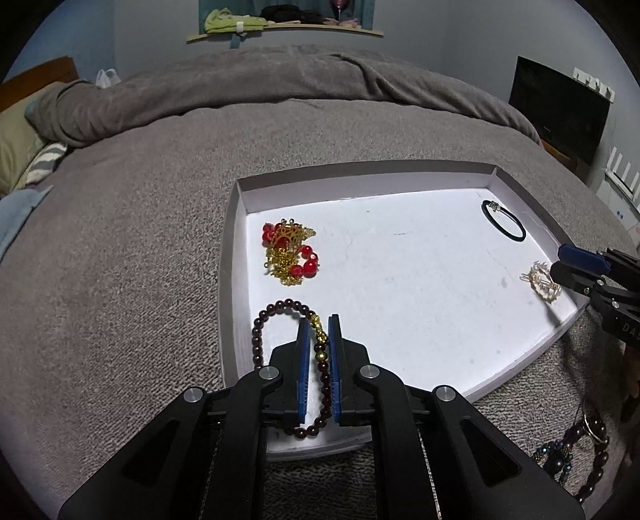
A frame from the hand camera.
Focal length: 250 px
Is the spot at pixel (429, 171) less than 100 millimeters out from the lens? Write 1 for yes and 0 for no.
0

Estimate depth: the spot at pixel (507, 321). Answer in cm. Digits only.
13.5

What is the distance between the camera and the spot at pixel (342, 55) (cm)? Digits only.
50.2

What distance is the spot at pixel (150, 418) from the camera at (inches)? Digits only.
3.7

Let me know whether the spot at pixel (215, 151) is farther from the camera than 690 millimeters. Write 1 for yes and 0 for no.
0

